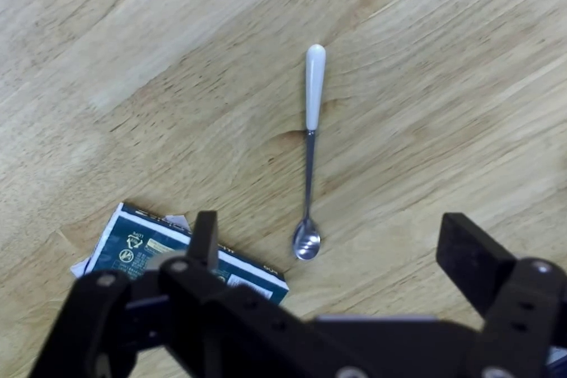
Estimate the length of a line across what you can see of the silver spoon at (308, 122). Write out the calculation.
Physical span: about 17.5 cm
Opposite edges: (305, 260), (311, 46)
Span in pixels = sqrt((311 - 305)^2 + (260 - 46)^2) = 214 px
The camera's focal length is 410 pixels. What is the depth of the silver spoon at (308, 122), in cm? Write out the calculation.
Distance = focal length * physical span / span in pixels = 410 * 17.5 / 214 = 33.5 cm
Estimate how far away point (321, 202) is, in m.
0.343
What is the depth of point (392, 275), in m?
0.375
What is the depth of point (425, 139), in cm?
32.0
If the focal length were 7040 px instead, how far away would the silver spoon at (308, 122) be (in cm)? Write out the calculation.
Distance = focal length * physical span / span in pixels = 7040 * 17.5 / 214 = 575.7 cm
